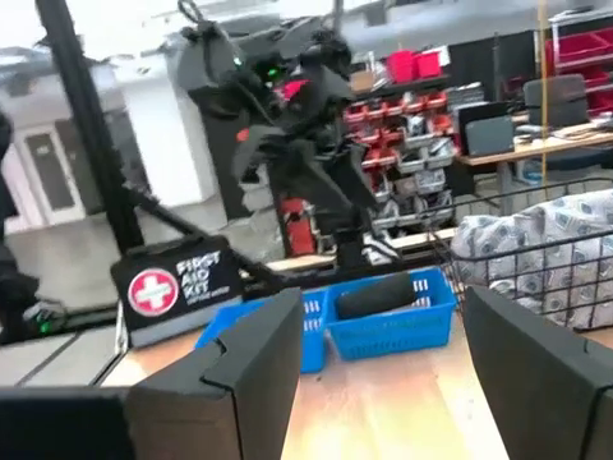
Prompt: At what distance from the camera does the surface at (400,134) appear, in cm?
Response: The distance between the lens and the surface at (400,134) is 212.5 cm.

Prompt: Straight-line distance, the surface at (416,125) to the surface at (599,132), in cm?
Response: Measured in 3D, the distance from the surface at (416,125) to the surface at (599,132) is 100.7 cm.

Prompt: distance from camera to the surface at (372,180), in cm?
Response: From where the picture was taken, the surface at (372,180) is about 223.9 cm away.

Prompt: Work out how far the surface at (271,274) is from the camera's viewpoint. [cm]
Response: Along the camera's viewing axis, the surface at (271,274) is 71.6 cm out.

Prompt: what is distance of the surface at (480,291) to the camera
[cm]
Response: The surface at (480,291) sits 9.6 cm from the camera.

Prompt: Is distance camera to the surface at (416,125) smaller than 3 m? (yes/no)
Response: Yes

